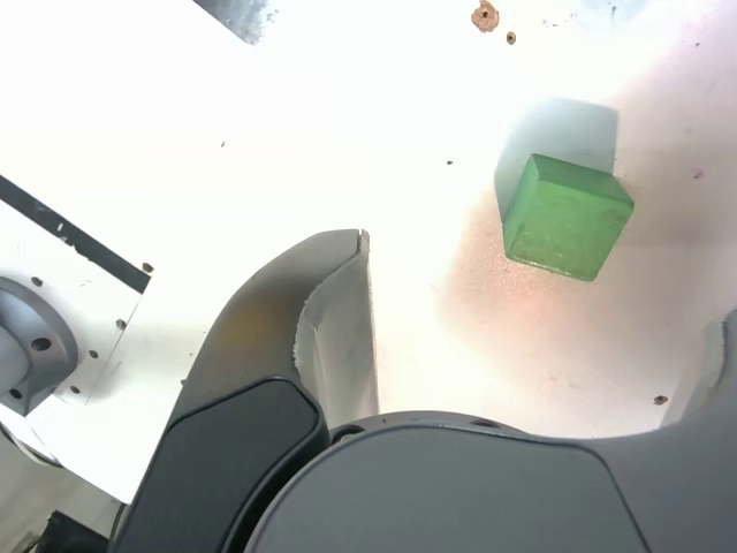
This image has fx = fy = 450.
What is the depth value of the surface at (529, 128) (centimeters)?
The distance between the lens and the surface at (529, 128) is 21 centimetres.
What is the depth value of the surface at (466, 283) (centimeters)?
The distance between the lens and the surface at (466, 283) is 26 centimetres.
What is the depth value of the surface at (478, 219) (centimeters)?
The distance between the lens and the surface at (478, 219) is 24 centimetres.
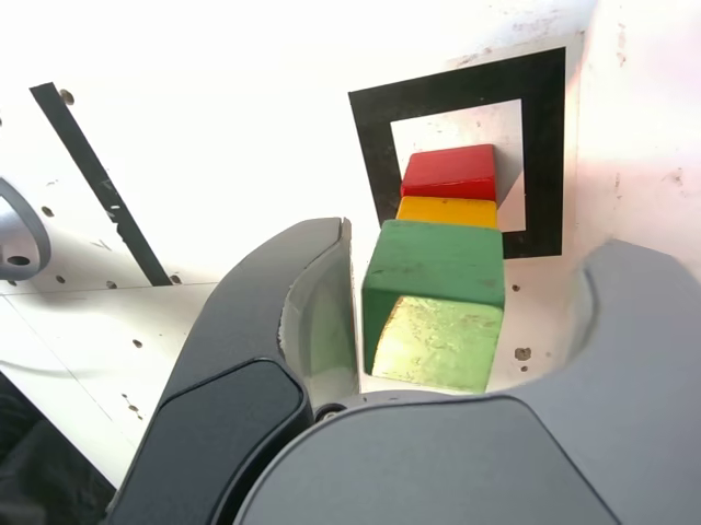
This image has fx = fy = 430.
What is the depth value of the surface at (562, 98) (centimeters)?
The distance between the lens and the surface at (562, 98) is 19 centimetres.
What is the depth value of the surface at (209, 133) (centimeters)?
The distance between the lens and the surface at (209, 133) is 24 centimetres.
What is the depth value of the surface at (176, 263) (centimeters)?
The distance between the lens and the surface at (176, 263) is 31 centimetres.
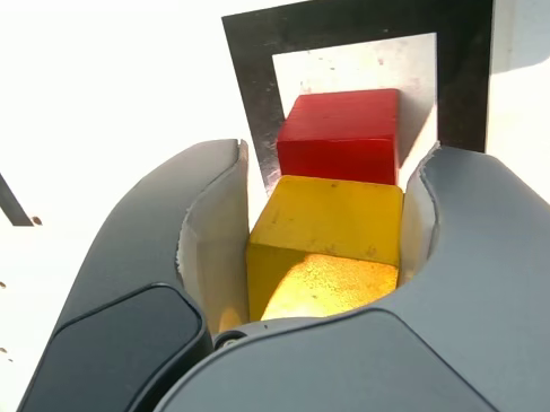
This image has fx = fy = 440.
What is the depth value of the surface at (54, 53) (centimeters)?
The distance between the lens and the surface at (54, 53) is 20 centimetres.
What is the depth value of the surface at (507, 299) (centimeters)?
The distance between the lens and the surface at (507, 299) is 7 centimetres.
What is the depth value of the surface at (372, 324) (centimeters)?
The distance between the lens and the surface at (372, 324) is 6 centimetres.
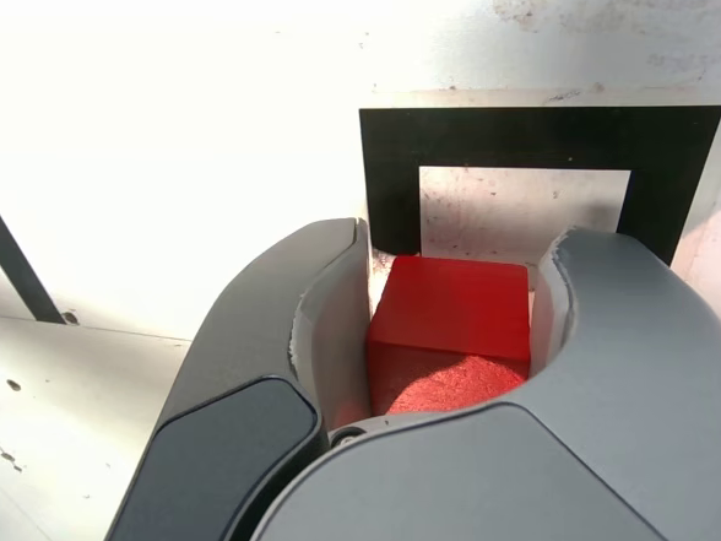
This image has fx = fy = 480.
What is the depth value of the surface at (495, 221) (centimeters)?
The distance between the lens and the surface at (495, 221) is 15 centimetres.
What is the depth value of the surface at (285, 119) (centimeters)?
The distance between the lens and the surface at (285, 119) is 15 centimetres.
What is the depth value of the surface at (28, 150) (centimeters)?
The distance between the lens and the surface at (28, 150) is 19 centimetres.
